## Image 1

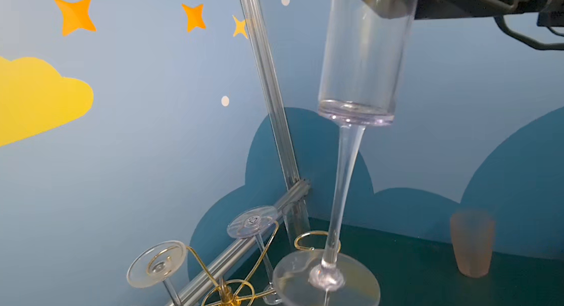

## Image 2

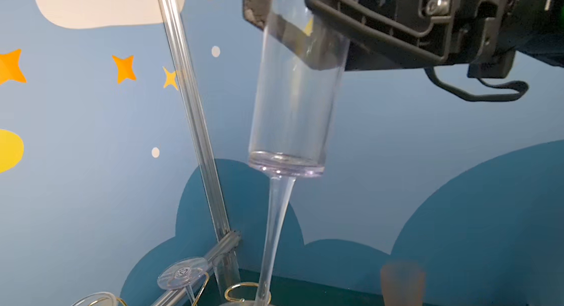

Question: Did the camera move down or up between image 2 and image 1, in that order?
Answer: down

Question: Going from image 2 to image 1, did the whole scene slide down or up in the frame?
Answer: up

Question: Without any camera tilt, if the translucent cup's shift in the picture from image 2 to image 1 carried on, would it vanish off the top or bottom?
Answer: top

